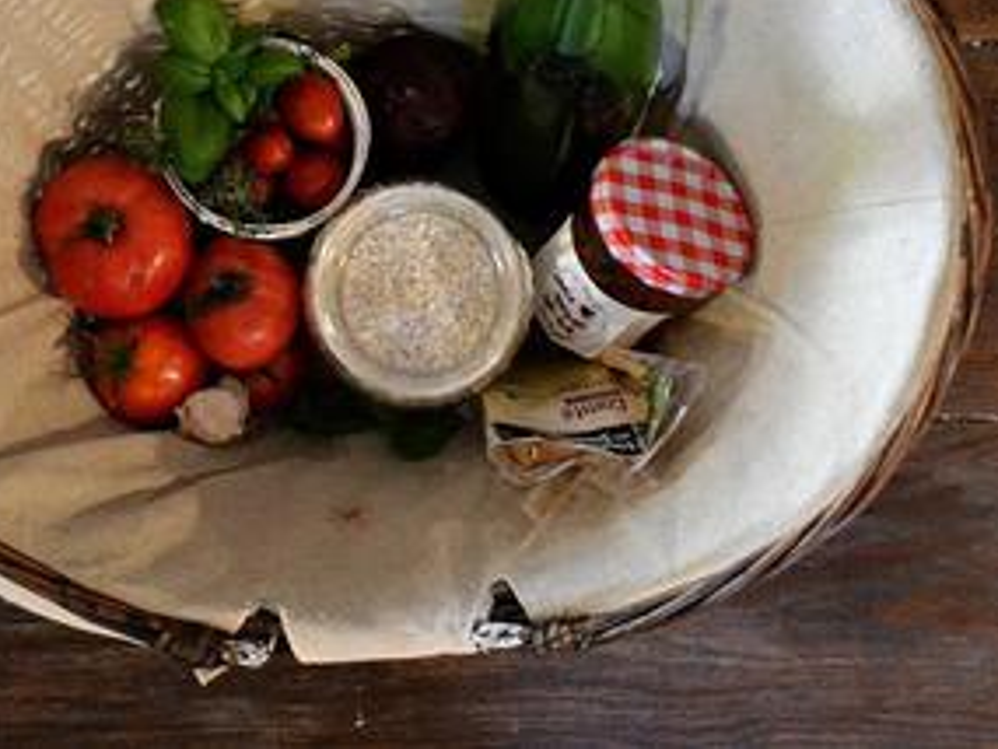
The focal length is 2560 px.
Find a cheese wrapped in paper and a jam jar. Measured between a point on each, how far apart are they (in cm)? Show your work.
Cheese wrapped in paper: pixel (586, 414), depth ≈ 112.8 cm
Jam jar: pixel (642, 246), depth ≈ 108.1 cm
Offset across the image ≈ 7.7 cm
Depth offset = 112.8 − 108.1 = 4.7 cm
Distance = √(offset across the image² + depth offset²) = √(7.7² + 4.7²) = 9.0 cm
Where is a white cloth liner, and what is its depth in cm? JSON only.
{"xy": [362, 505], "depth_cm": 114.1}
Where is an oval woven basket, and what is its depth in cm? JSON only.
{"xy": [257, 635], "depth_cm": 108.6}
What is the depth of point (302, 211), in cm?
117.5
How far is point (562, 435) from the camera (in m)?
1.125
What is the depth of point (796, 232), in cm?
112.6
